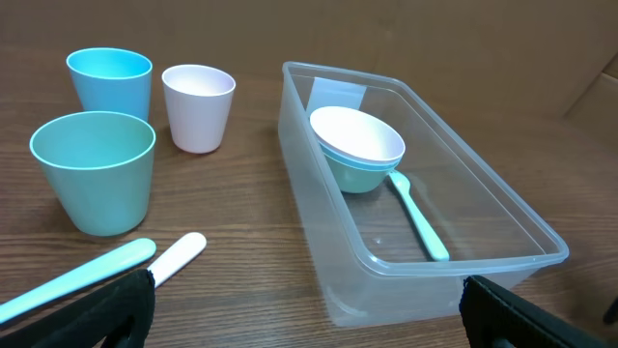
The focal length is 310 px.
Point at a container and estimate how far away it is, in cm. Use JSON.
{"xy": [384, 286], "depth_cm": 19.8}
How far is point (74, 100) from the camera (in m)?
0.397
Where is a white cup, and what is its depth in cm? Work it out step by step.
Location: (198, 86)
Edges: (198, 65), (198, 153)
Size in the image = 153 - 65 = 88 px
Actual size ≈ 10.2 cm
Depth = focal length × actual size / size in the image = 310 × 10.2 / 88 = 35.9 cm
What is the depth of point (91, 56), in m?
0.331
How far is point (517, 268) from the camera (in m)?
0.212
